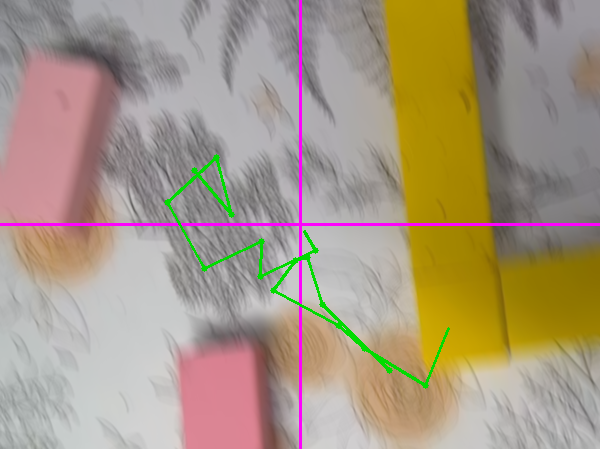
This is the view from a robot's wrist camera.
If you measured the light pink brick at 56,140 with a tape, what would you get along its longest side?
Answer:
62 mm
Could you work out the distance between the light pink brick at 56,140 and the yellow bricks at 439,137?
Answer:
145 mm
